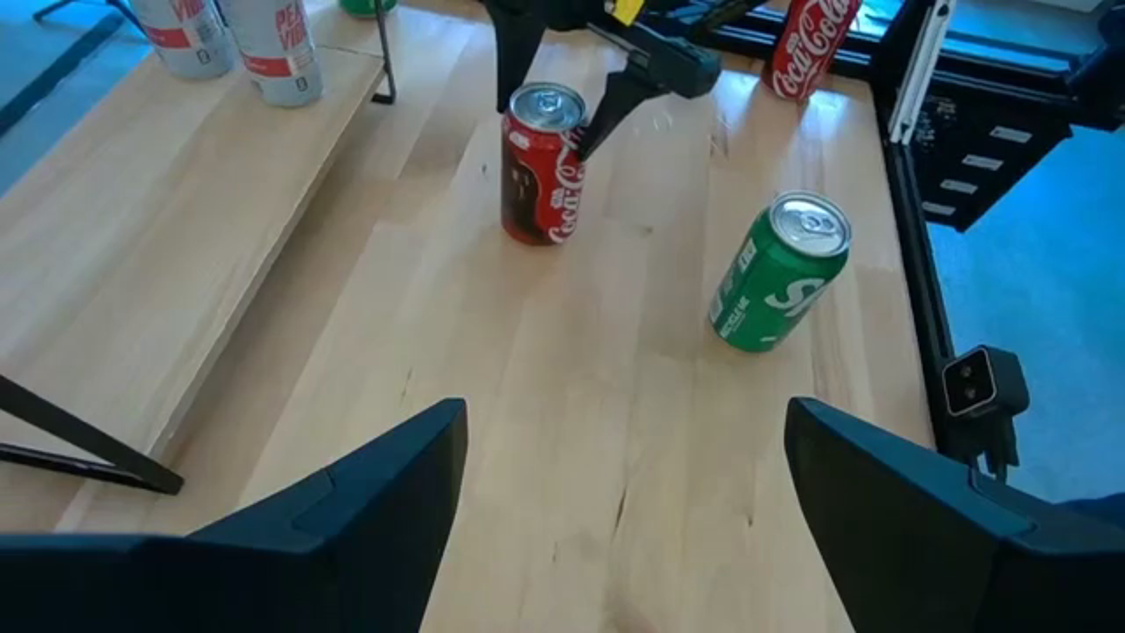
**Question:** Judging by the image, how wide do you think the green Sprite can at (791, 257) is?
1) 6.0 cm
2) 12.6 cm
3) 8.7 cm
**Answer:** 1

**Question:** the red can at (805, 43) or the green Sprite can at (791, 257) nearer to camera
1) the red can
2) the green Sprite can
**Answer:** 2

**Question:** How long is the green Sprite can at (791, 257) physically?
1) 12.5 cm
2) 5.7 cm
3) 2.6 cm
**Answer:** 1

